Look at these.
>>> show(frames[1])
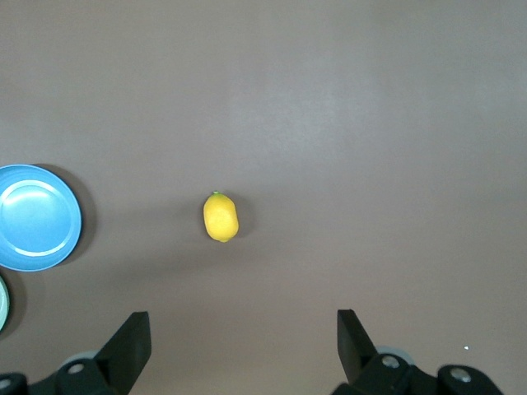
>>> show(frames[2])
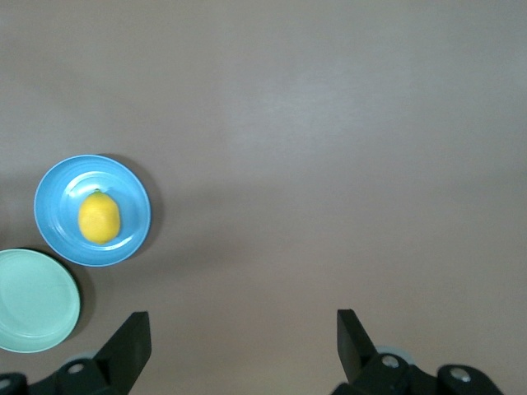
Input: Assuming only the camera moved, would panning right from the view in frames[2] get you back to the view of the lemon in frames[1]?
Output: No.
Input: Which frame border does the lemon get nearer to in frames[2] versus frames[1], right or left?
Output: Left.
